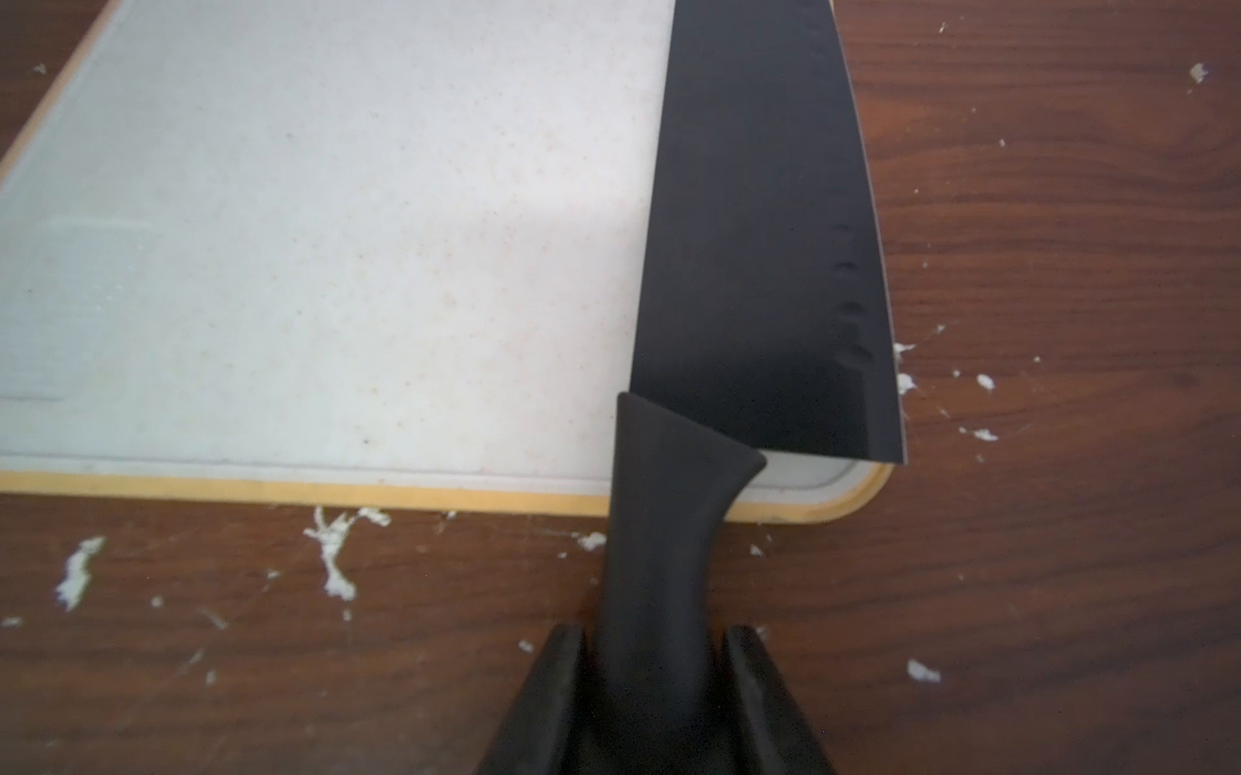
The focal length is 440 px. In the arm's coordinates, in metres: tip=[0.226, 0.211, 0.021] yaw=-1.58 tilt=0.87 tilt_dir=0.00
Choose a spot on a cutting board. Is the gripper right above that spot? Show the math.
Cutting board: at (301, 234)
Where the gripper would land: (636, 635)
Offset right in the picture: about -0.102 m
Offset up in the picture: about 0.099 m
Picture right, in the arm's axes = (cos(yaw), sin(yaw)) = (cos(-1.58), sin(-1.58)) = (-0.009, -1.000)
Picture up, in the arm's axes = (-sin(yaw), cos(yaw)) = (1.000, -0.009)
Move = offset right * picture right + offset up * picture up = -0.102 * (-0.009, -1.000) + 0.099 * (1.000, -0.009) = (0.100, 0.101) m
Target = tip + move = (0.226, 0.211) + (0.100, 0.101) = (0.326, 0.312) m
Distance to move = sqrt(0.100^2 + 0.101^2) = 0.142 m
Lined up (within 0.02 m)? 0.142 >= 0.02, so no
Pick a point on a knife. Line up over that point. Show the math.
Knife: at (759, 234)
Where the gripper would land: (636, 635)
Offset right in the picture: about 0.035 m
Offset up in the picture: about 0.097 m
Picture right, in the arm's axes = (cos(yaw), sin(yaw)) = (cos(-1.58), sin(-1.58)) = (-0.009, -1.000)
Picture up, in the arm's axes = (-sin(yaw), cos(yaw)) = (1.000, -0.009)
Move = offset right * picture right + offset up * picture up = 0.035 * (-0.009, -1.000) + 0.097 * (1.000, -0.009) = (0.097, -0.036) m
Target = tip + move = (0.226, 0.211) + (0.097, -0.036) = (0.323, 0.175) m
Distance to move = sqrt(0.097^2 + (-0.036)^2) = 0.103 m
Lined up already (within 0.02 m)? 0.103 >= 0.02, so no
